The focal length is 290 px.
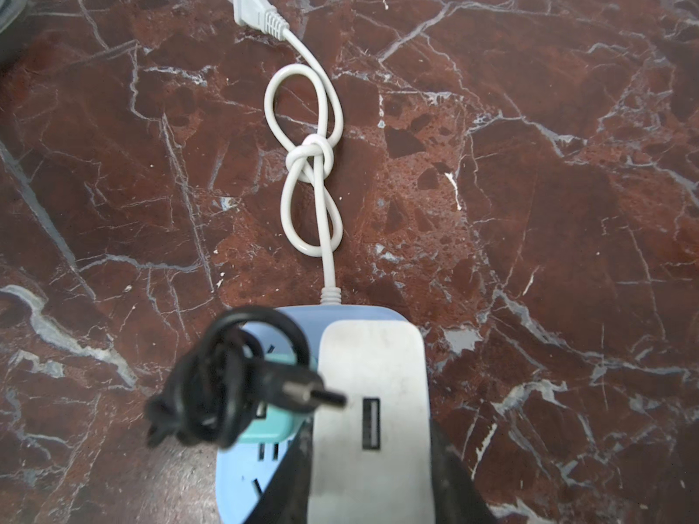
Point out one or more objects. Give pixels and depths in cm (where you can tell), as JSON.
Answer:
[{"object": "white charger block", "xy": [369, 363], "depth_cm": 8.3}, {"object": "teal plug", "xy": [271, 424]}]

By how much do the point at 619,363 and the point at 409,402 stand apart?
6.21 inches

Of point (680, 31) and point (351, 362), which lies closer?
point (351, 362)

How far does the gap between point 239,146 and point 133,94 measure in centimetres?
10.2

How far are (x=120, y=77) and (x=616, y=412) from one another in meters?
0.40

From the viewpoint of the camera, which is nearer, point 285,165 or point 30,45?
point 285,165

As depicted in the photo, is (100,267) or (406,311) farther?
(100,267)

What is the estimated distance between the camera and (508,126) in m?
0.20

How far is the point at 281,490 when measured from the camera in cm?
6.7

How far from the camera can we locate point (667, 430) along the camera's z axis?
0.14 metres

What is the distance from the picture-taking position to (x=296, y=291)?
186mm

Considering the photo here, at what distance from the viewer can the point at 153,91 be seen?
0.792ft

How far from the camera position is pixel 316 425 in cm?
8.0

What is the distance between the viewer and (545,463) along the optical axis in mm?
147

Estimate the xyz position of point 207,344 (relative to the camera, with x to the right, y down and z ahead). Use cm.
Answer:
(-3.7, 2.0, 7.9)

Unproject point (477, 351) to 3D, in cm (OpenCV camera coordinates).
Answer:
(7.5, 4.8, 16.6)

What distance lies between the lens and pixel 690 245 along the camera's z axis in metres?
0.17

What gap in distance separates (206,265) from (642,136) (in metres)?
0.31
